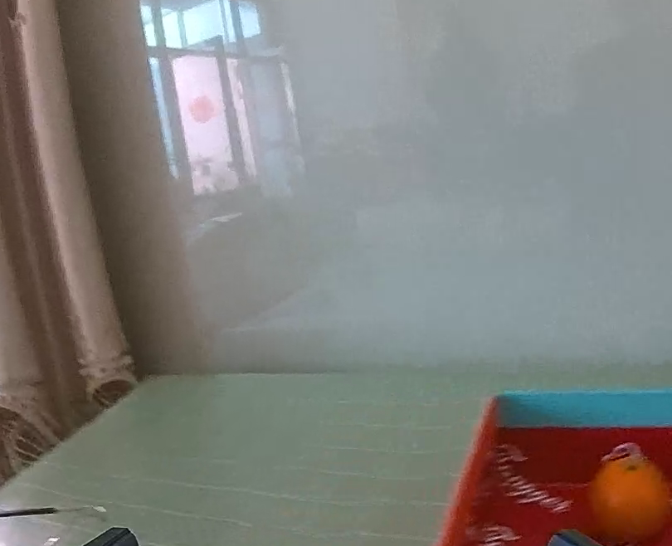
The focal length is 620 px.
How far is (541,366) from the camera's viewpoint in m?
0.526

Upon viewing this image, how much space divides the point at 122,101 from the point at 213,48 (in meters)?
0.126

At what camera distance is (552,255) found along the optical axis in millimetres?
507

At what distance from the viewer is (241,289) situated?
62.8 centimetres

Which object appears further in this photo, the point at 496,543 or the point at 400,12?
the point at 400,12

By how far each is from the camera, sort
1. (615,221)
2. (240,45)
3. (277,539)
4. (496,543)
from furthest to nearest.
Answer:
(240,45) → (615,221) → (277,539) → (496,543)

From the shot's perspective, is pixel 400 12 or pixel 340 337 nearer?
pixel 400 12

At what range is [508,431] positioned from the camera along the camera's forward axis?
324mm

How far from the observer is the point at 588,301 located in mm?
500

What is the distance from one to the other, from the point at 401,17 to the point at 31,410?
52.9cm

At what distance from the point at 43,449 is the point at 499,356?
0.476m

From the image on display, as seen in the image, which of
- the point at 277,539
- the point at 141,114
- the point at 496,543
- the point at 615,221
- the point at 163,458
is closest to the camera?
the point at 496,543

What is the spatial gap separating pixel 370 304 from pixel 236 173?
184mm

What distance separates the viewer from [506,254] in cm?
52.1

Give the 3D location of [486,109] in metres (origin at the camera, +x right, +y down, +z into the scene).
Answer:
(0.125, -0.141, 0.504)

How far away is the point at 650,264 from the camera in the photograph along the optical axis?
1.555 ft

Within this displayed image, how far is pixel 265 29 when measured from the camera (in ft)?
1.844

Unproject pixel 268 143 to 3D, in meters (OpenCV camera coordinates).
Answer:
(-0.064, -0.125, 0.585)

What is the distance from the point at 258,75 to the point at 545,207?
0.290 metres

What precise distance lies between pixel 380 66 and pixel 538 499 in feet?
1.255

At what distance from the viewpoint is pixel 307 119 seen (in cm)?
56.6

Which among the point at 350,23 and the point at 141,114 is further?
the point at 141,114

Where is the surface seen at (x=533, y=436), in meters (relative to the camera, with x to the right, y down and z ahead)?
(0.109, 0.087, 0.320)
